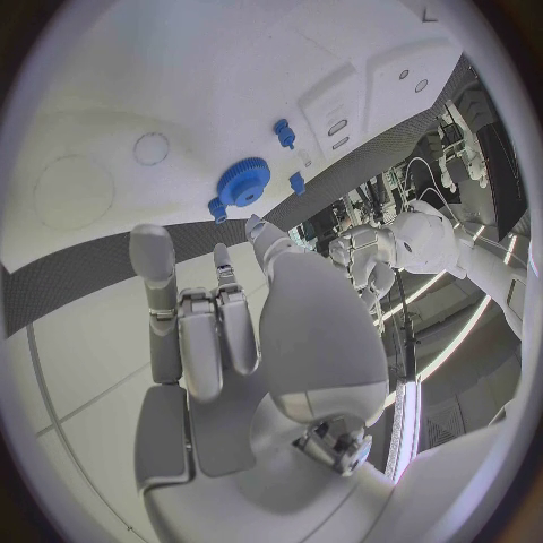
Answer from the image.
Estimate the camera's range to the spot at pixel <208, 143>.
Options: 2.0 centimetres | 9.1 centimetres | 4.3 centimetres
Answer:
9.1 centimetres
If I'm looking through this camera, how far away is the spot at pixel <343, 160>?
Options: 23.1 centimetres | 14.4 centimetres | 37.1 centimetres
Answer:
23.1 centimetres
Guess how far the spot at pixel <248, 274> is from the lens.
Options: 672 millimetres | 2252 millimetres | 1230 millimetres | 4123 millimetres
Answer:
1230 millimetres
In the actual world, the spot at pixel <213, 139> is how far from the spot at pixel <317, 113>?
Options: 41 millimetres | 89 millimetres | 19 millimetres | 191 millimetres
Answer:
89 millimetres
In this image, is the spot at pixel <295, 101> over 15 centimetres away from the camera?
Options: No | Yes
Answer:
No
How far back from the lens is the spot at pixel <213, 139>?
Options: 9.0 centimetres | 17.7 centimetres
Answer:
9.0 centimetres
